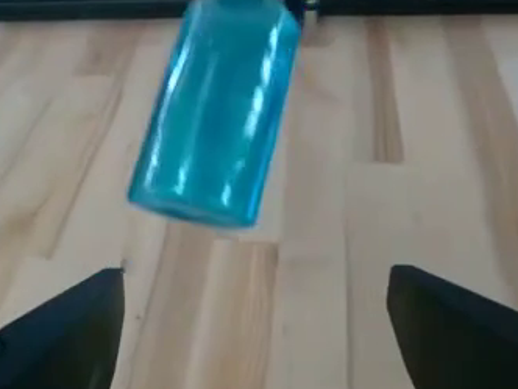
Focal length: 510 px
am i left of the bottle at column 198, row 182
no
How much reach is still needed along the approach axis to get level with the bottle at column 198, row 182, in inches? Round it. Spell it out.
one inch
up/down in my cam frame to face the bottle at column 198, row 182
up
